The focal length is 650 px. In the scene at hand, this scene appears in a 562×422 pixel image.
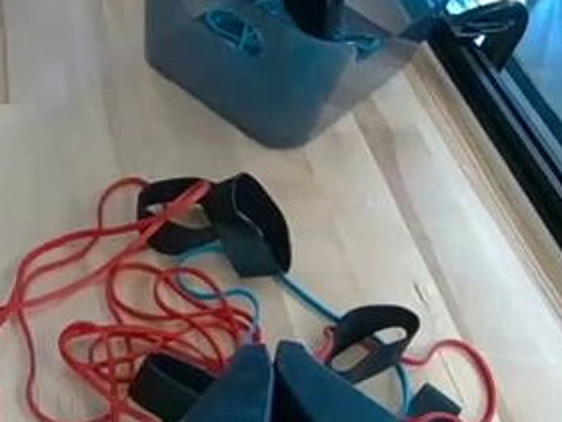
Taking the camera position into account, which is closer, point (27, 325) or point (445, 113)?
point (27, 325)

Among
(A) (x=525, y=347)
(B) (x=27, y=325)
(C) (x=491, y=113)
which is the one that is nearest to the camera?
(B) (x=27, y=325)

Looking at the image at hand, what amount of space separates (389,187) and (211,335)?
0.528 ft

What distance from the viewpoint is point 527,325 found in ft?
1.153

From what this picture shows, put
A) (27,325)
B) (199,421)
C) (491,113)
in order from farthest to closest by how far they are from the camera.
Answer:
(491,113)
(27,325)
(199,421)

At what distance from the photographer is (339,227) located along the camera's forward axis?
36.0 cm

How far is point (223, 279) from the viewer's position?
12.28 inches

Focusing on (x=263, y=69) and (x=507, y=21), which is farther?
(x=507, y=21)

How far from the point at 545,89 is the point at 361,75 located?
2.144m

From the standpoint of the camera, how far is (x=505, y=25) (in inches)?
20.06

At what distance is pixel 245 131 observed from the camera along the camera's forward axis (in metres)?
0.386

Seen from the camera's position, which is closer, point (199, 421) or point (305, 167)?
point (199, 421)

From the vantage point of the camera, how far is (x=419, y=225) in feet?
1.246

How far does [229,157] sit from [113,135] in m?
0.066

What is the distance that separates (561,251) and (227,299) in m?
0.213

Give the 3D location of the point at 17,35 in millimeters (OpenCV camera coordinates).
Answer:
(-161, -107, 388)

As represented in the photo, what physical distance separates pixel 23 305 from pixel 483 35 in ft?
1.276

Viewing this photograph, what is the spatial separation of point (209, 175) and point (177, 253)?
6.3cm

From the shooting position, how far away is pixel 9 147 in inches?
12.95

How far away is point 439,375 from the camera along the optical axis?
314 millimetres

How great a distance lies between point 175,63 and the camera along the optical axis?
38.0cm

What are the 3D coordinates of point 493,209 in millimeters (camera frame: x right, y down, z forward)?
(127, 0, 409)

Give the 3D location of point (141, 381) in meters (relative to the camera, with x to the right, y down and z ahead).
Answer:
(-0.055, 0.067, 0.249)
